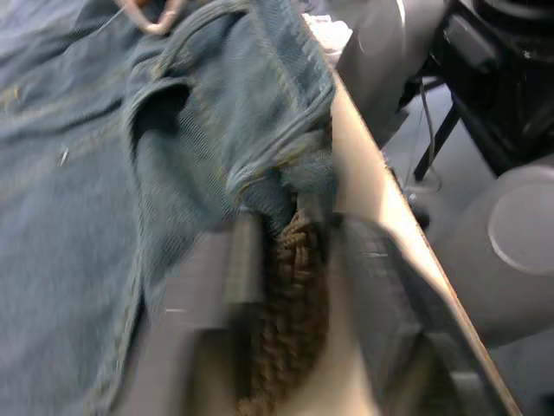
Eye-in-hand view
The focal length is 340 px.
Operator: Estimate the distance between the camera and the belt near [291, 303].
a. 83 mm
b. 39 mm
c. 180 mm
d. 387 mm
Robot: a. 83 mm
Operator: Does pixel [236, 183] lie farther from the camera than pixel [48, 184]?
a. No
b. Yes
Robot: a. No
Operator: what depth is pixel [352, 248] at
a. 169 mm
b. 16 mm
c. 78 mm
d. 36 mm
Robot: c. 78 mm
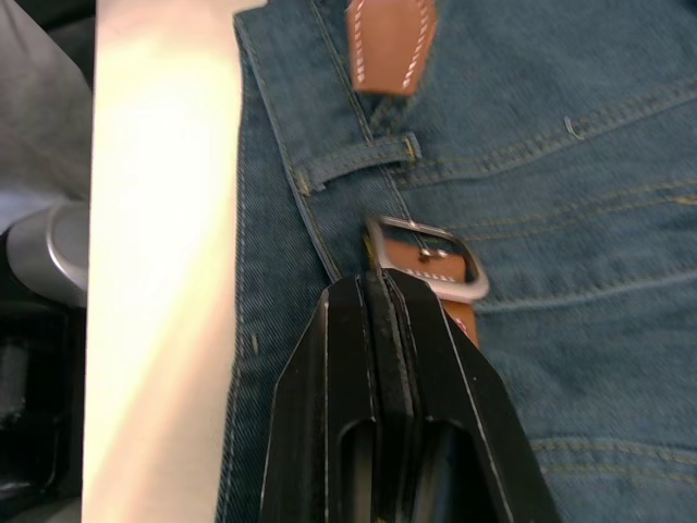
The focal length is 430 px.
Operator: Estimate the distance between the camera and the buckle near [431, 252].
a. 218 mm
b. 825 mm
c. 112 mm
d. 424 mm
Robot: c. 112 mm
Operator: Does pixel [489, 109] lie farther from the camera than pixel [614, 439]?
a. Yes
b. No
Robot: a. Yes
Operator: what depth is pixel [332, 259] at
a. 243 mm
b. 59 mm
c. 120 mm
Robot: c. 120 mm
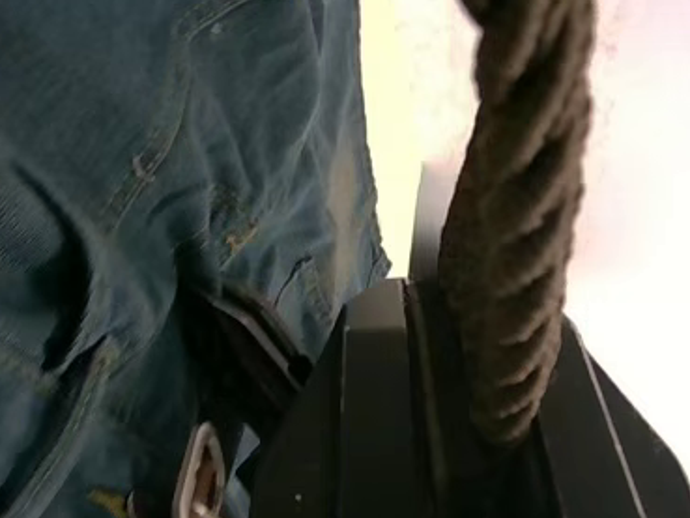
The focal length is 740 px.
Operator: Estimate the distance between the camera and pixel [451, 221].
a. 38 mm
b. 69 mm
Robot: b. 69 mm
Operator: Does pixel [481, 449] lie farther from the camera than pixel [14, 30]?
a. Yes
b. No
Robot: b. No
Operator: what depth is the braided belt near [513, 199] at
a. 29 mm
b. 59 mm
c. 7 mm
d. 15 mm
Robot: b. 59 mm
